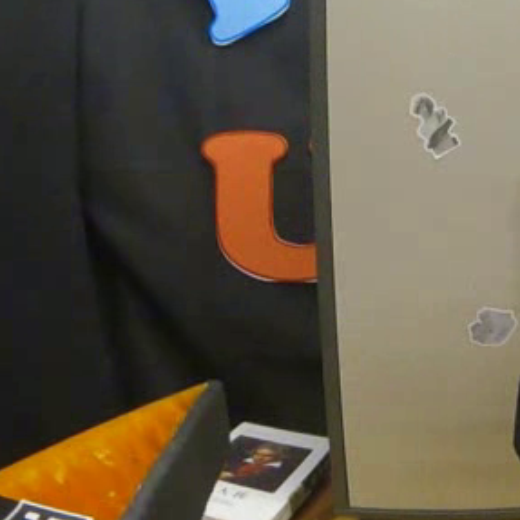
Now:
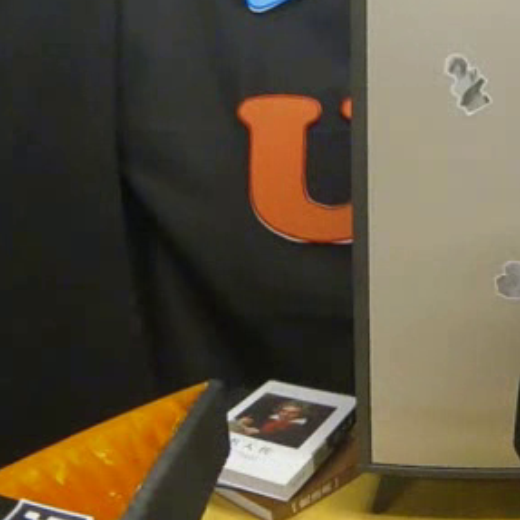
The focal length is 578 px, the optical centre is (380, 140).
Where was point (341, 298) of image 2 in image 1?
[310, 338]
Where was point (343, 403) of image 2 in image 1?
[317, 445]
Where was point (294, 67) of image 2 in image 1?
[257, 102]
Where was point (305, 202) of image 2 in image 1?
[272, 240]
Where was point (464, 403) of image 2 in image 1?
[441, 447]
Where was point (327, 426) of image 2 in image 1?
[302, 469]
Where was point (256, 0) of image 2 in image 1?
[219, 33]
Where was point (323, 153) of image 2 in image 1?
[288, 190]
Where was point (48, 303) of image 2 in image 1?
[14, 344]
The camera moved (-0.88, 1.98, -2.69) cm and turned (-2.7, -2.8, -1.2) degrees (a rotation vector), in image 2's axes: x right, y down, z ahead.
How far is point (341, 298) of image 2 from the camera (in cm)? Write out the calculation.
In image 1: (310, 338)
Lens distortion: too large to triangulate
Depth: about 112.8 cm
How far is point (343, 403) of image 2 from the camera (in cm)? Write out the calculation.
In image 1: (317, 445)
Lens distortion: too large to triangulate
Depth: about 85.4 cm
